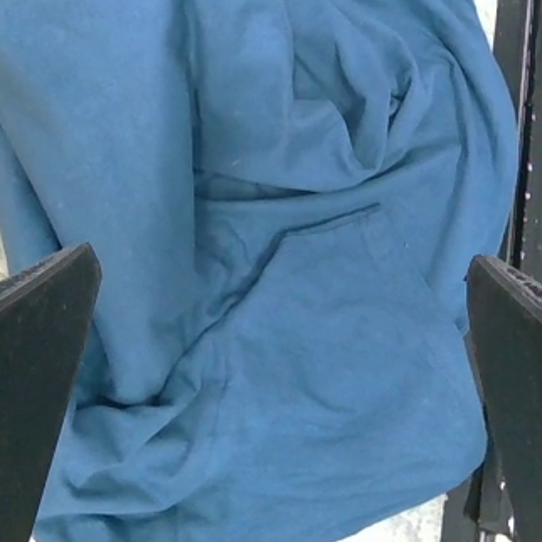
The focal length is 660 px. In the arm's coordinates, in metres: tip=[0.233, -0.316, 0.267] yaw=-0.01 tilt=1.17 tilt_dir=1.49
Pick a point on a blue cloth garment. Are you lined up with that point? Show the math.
Blue cloth garment: pixel (276, 135)
Spot straight below the gripper: (227, 335)
Offset right in the picture ≈ 0.019 m
Offset up in the picture ≈ 0.102 m
Picture right, in the arm's axes = (cos(yaw), sin(yaw)) = (cos(-0.01), sin(-0.01)) = (1.000, -0.010)
Picture up, in the arm's axes = (-sin(yaw), cos(yaw)) = (0.010, 1.000)
Move = offset right × picture right + offset up × picture up = 0.019 × (1.000, -0.010) + 0.102 × (0.010, 1.000) = (0.020, 0.102) m
Target = tip + move = (0.233, -0.316) + (0.020, 0.102) = (0.253, -0.214) m
Length of the move = √(0.020² + 0.102²) = 0.104 m
Lined up (within 0.02 m)? 0.104 ≥ 0.02, so no
